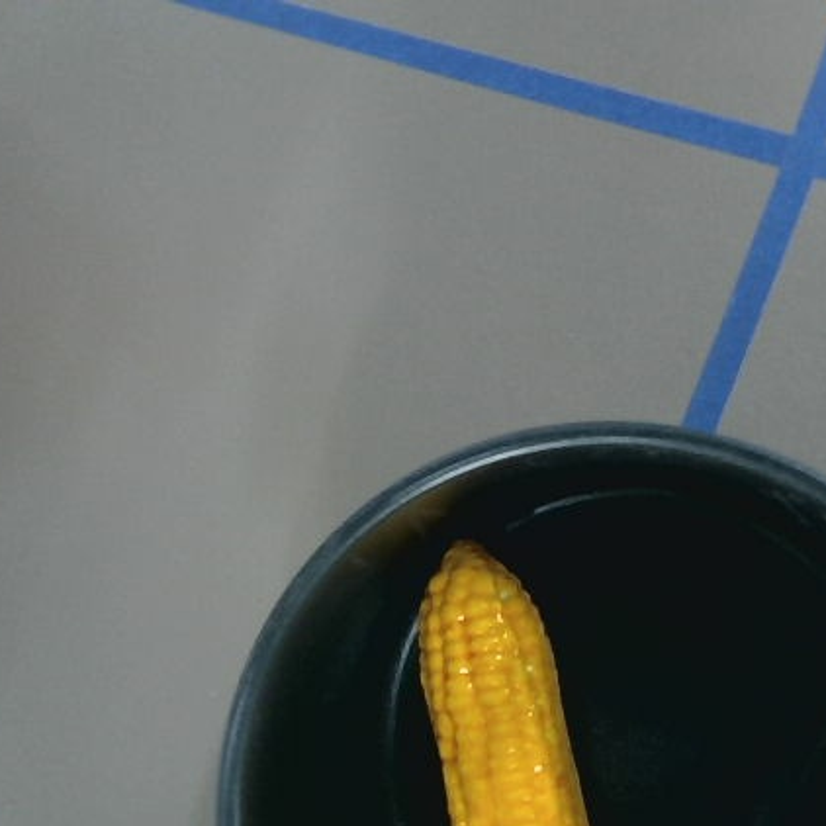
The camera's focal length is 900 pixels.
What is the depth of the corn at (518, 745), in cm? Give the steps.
True size: about 3.4 cm
Opposite edges: (441, 765), (566, 733)
Size in pixels = sqrt((566 - 441)^2 + (765 - 733)^2) = 129 px
Distance from the camera = focal length * true size / size in pixels = 900 * 3.4 / 129 = 23.7 cm
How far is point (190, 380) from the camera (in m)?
0.31
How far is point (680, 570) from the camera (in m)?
0.26
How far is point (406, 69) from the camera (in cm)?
29.8
